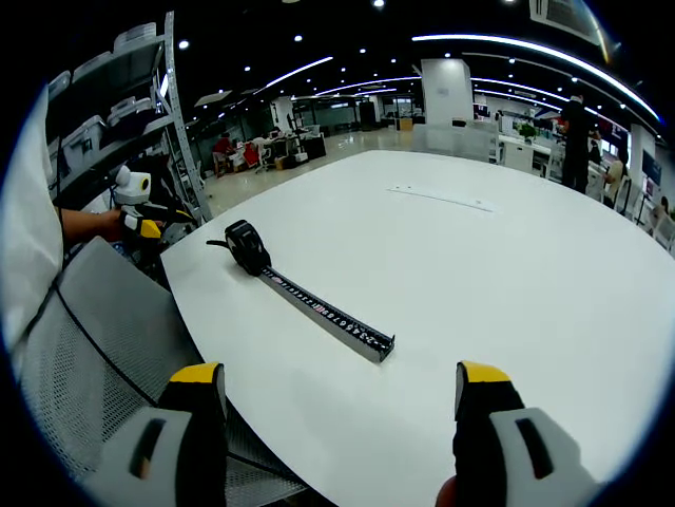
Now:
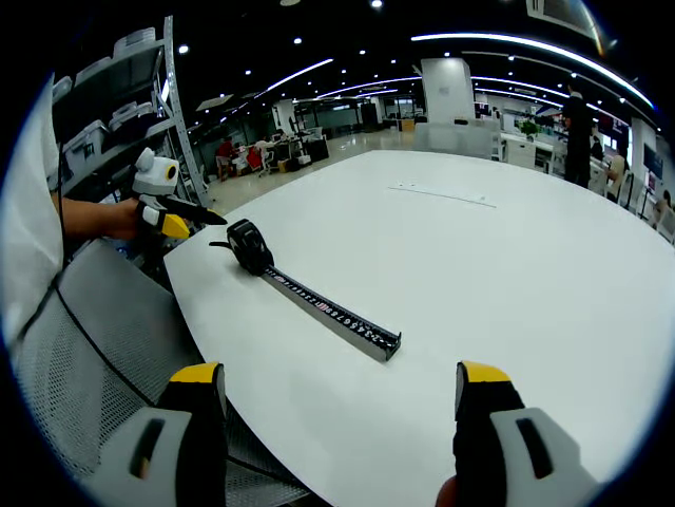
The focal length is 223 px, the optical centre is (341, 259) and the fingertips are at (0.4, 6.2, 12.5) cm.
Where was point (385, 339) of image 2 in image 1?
[379, 341]
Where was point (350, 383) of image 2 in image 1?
[346, 384]
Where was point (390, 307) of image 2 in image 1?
[384, 308]
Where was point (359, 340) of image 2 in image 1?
[354, 342]
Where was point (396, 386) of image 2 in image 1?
[391, 387]
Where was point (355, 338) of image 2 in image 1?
[351, 340]
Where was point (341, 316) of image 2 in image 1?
[337, 318]
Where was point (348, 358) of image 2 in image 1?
[344, 359]
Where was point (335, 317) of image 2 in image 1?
[332, 319]
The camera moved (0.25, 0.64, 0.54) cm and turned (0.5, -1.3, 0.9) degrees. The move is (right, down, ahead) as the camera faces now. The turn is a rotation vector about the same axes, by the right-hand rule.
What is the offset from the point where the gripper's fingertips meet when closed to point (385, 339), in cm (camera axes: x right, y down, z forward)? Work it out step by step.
Match in image 1: (379, 341)
Lens distortion: small
Without the rotation = (379, 341) rotated by (-0.5, 1.3, -0.9) degrees = (386, 343)
Parallax in y = 343 - 339 = 4 px, too small to triangulate
Depth by eye ~ 20.8 cm
Right of the camera ~ 4.4 cm
Down from the camera ~ 7.9 cm
Offset = (right, down, depth) - fingertips = (4.4, 7.9, 20.8) - (0.4, 6.2, 12.5) = (4.0, 1.7, 8.3) cm
Between the fingers? no
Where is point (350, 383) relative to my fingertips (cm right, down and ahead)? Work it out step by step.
Match in image 1: (346, 384)
Lens distortion: too large to triangulate
Depth by eye ~ 18.9 cm
Right of the camera ~ 0.9 cm
Down from the camera ~ 11.8 cm
Offset = (right, down, depth) - fingertips = (0.9, 11.8, 18.9) - (0.4, 6.2, 12.5) = (0.5, 5.6, 6.4) cm
Between the fingers? no
